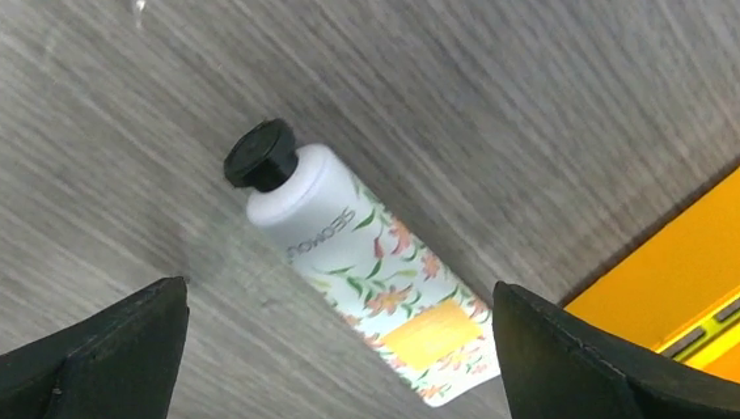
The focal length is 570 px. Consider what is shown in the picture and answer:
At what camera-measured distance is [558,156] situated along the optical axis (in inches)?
6.00

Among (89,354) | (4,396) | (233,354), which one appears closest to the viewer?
(4,396)

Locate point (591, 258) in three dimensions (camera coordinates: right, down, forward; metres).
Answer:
(0.066, 0.015, 0.171)

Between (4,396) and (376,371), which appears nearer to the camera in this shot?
(4,396)

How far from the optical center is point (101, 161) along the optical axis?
134mm

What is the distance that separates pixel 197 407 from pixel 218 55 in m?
0.112

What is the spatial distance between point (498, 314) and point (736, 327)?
98 mm

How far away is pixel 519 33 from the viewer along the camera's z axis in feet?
0.443

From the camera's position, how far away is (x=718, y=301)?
142 mm

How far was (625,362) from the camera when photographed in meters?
0.092

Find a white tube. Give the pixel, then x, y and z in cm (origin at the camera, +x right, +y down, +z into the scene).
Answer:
[368,279], at (0.0, 1.8, 14.2)

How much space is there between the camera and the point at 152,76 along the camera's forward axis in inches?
4.99

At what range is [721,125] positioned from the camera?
0.509ft

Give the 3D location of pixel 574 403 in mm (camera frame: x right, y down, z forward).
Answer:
(35, 34, 98)

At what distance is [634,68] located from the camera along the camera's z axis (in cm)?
14.4

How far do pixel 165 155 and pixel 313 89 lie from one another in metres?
0.039

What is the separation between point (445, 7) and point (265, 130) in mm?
49

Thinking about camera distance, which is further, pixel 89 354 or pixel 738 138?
pixel 738 138
